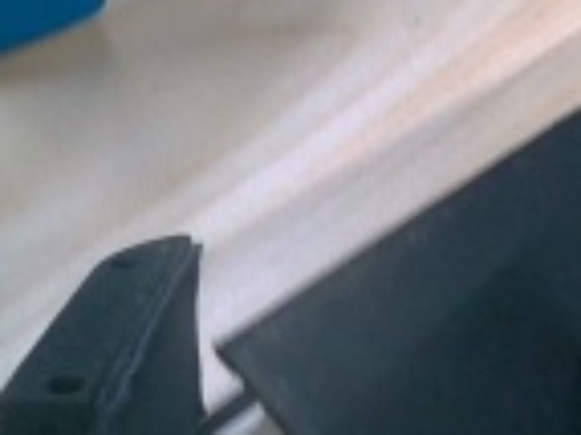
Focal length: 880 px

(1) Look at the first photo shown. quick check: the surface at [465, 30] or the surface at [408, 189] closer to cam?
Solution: The surface at [408, 189], it seems.
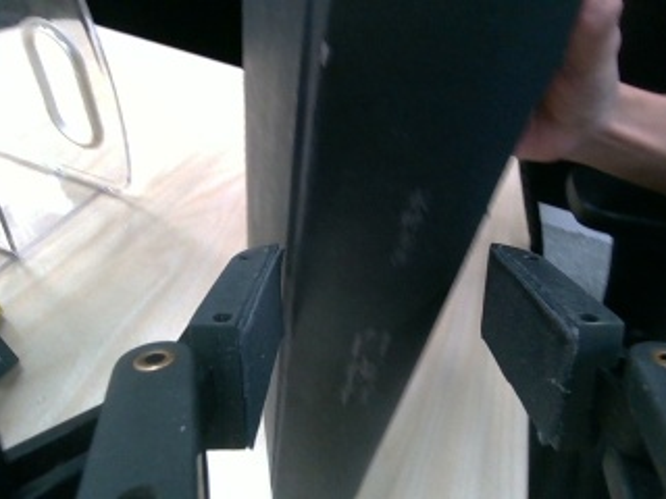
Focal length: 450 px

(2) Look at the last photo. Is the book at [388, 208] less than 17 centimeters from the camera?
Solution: yes
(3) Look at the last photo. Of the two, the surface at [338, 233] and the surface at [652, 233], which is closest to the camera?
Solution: The surface at [338, 233] is in front.
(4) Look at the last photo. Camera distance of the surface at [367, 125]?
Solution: Depth: 7.2 centimeters.
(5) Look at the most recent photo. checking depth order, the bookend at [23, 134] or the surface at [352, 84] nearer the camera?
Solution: the surface at [352, 84]
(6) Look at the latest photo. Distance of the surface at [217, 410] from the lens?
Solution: Close to 7.4 centimeters.
